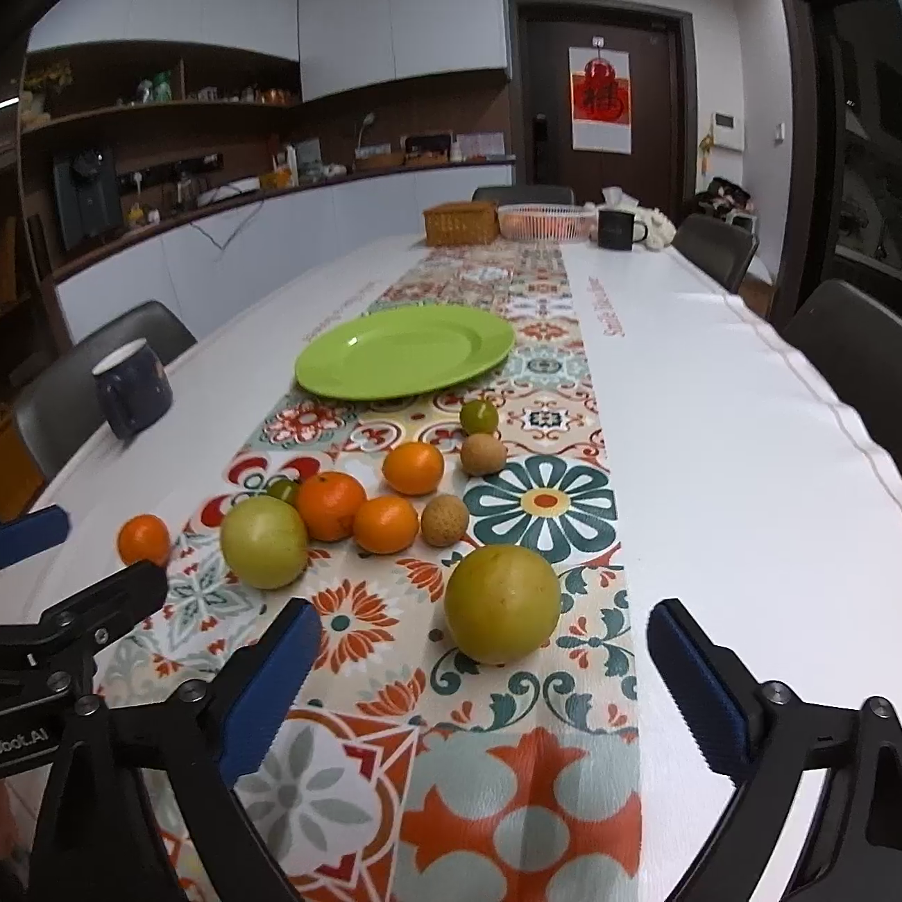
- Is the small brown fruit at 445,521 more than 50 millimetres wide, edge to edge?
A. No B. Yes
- A
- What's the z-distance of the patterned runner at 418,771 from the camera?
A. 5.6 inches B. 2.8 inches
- A
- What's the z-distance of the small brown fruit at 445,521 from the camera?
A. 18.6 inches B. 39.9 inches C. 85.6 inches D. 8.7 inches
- D
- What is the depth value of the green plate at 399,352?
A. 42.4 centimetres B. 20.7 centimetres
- A
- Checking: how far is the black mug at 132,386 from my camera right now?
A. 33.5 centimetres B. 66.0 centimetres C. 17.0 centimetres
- A
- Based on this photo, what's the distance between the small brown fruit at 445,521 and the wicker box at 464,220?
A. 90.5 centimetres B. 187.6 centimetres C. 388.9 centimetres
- A
